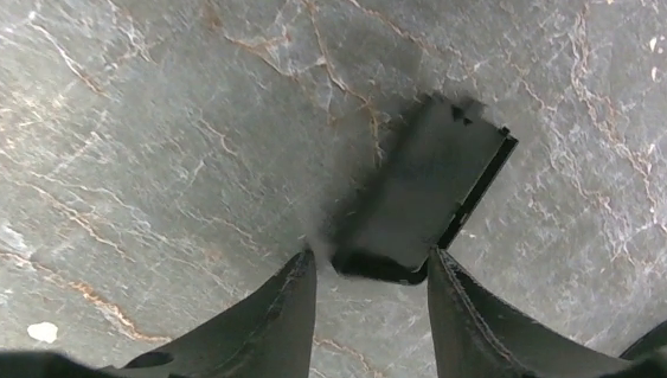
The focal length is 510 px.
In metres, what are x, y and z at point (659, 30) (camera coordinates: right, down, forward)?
(0.100, -0.049, 0.149)

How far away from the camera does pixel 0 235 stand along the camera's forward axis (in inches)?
4.89

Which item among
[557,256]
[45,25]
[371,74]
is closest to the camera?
[45,25]

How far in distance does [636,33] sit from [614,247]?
8.8 centimetres

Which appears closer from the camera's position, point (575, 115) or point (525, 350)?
point (525, 350)

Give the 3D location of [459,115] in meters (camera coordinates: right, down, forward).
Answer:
(0.035, -0.020, 0.141)

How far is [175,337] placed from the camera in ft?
0.504

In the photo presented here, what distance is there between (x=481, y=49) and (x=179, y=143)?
0.267 feet

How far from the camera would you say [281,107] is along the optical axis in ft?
0.420

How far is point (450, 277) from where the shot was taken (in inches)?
4.49

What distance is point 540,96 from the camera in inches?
5.86

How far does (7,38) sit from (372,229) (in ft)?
0.315

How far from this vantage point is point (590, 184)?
0.568 ft

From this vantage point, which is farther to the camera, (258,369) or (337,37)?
(337,37)

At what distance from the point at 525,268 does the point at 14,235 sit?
159 mm

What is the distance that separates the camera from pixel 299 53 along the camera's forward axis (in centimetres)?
12.2

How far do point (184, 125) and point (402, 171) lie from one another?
0.058 meters

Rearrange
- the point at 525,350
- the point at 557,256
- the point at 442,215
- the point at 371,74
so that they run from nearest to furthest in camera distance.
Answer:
1. the point at 525,350
2. the point at 371,74
3. the point at 442,215
4. the point at 557,256

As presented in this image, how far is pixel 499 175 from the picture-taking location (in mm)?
159

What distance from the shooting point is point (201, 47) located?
0.381 feet

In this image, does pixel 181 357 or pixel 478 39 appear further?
pixel 478 39

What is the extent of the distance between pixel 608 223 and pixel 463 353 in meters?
0.132

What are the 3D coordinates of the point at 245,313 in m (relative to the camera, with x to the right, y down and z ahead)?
(-0.016, 0.023, 0.097)
